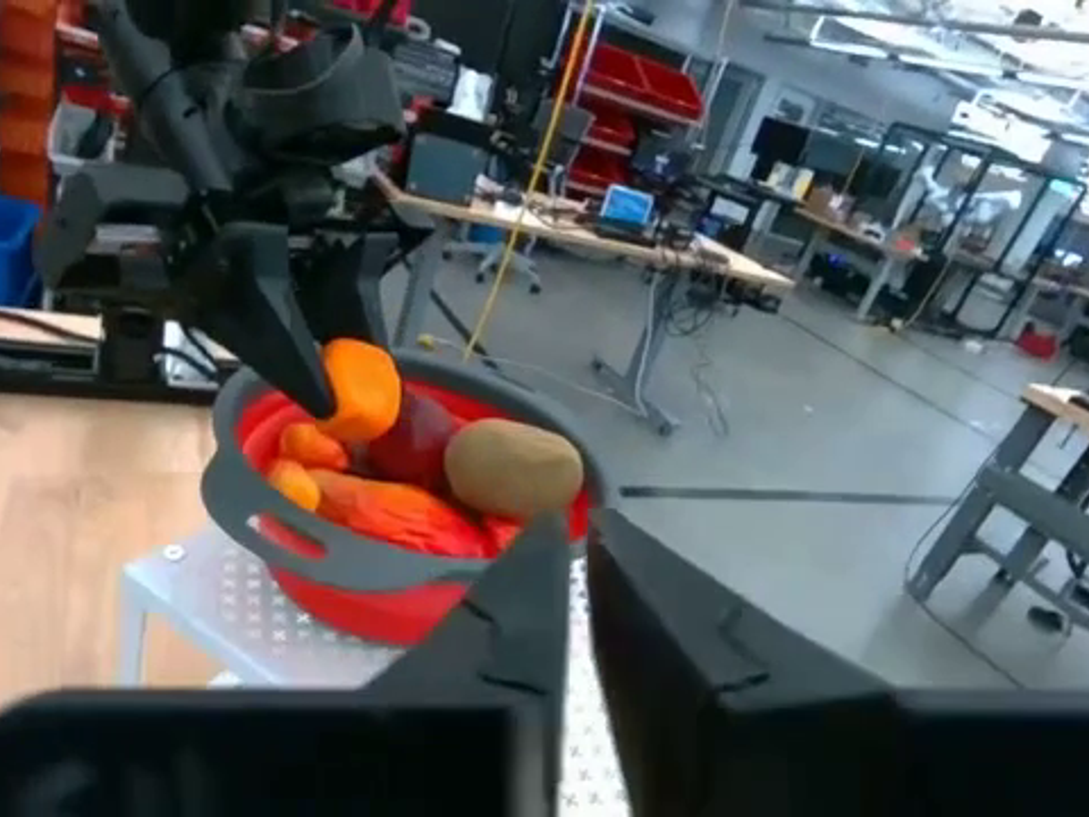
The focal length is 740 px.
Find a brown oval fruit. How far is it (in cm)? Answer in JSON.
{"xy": [513, 466], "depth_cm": 35.7}
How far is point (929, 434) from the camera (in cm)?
446.7
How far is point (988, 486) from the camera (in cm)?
250.1
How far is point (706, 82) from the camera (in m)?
5.54
